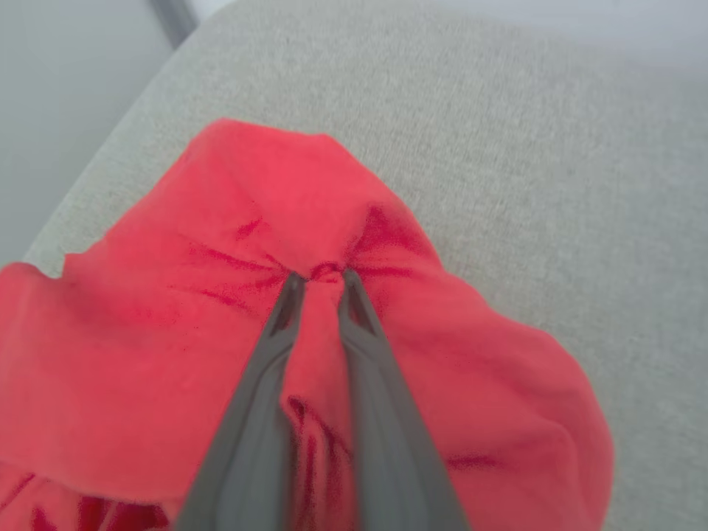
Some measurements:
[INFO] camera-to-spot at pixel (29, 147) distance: 423 mm
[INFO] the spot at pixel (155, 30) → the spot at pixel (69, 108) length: 182 mm
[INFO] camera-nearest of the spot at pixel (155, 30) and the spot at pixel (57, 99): the spot at pixel (57, 99)
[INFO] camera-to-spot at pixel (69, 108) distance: 449 mm
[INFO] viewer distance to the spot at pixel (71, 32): 412 mm
